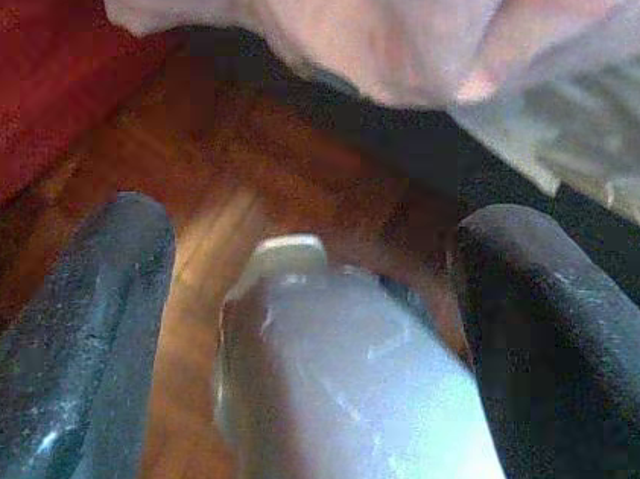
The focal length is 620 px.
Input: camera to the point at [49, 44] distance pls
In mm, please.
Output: 445 millimeters.
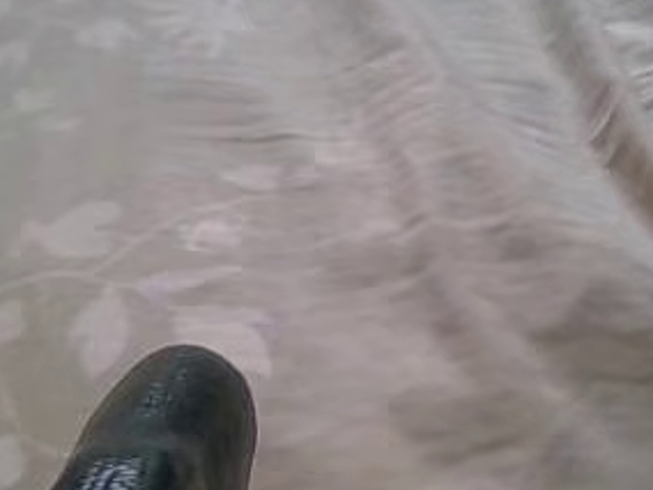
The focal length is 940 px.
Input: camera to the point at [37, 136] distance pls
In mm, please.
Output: 419 millimeters.
